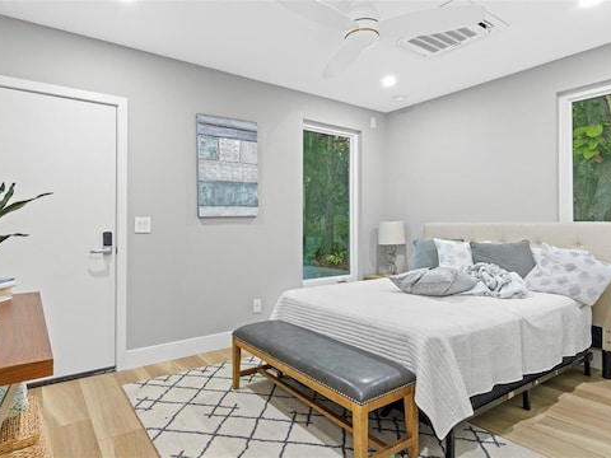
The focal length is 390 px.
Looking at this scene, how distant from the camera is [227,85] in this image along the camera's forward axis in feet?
11.7

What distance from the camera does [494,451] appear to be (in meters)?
2.03

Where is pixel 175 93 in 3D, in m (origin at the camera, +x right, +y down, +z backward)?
(-1.12, -1.16, -3.24)

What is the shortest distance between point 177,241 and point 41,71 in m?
1.58

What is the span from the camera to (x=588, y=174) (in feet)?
11.2

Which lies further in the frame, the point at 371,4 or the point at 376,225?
the point at 376,225

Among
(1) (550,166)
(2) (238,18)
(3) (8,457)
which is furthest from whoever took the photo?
(1) (550,166)

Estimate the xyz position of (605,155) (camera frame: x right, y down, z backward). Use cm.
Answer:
(244, -60, -335)

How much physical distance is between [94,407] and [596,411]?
3.11 meters

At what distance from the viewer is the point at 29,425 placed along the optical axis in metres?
1.10

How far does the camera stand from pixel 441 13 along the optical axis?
6.74 ft

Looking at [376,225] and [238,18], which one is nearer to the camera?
[238,18]

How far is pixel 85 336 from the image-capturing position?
110 inches

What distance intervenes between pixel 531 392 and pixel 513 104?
2.53 metres

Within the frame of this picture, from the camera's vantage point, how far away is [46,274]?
2629 millimetres

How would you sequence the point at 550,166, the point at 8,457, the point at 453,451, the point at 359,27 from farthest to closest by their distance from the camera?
the point at 550,166 → the point at 359,27 → the point at 453,451 → the point at 8,457

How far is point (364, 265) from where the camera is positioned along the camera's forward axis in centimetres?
475

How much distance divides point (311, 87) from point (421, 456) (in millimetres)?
3314

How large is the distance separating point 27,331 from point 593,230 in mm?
3724

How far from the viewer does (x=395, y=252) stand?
192 inches

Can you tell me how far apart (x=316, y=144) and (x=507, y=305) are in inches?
105

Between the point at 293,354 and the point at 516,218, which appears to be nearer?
the point at 293,354

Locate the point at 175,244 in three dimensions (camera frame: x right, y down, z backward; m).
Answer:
(-1.12, 0.14, -3.23)
